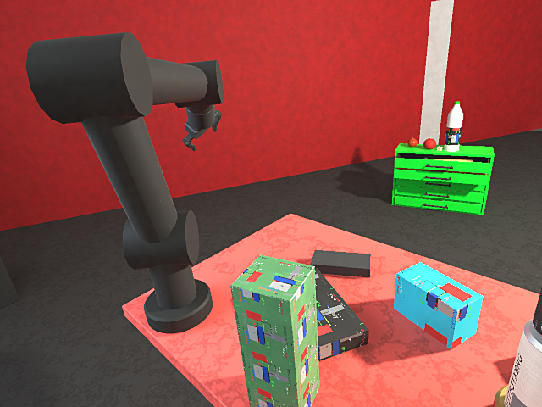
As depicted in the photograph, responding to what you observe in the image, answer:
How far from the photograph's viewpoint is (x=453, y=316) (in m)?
0.518

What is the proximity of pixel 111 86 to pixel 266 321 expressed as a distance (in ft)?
1.024

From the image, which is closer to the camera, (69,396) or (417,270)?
(417,270)

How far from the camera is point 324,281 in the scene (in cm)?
67.2

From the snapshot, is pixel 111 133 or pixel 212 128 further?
pixel 212 128

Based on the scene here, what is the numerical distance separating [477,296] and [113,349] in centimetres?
148.2

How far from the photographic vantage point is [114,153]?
0.450m

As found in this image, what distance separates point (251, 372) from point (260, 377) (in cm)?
1.3

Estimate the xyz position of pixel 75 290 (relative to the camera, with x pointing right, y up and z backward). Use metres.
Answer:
(-1.088, -0.484, -1.941)

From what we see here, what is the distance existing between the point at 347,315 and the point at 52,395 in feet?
4.369

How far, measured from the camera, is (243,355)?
17.31 inches

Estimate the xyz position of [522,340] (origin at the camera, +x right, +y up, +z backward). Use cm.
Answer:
(26.8, -14.5, -37.0)

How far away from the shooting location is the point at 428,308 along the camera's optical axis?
559 millimetres

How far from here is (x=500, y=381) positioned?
0.486 meters

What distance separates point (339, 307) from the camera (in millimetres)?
604

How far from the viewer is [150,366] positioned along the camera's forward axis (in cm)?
141.2

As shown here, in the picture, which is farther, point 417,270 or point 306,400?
point 417,270

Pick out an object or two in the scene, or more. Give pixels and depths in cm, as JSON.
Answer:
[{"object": "box", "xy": [437, 303], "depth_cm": 53.9}]
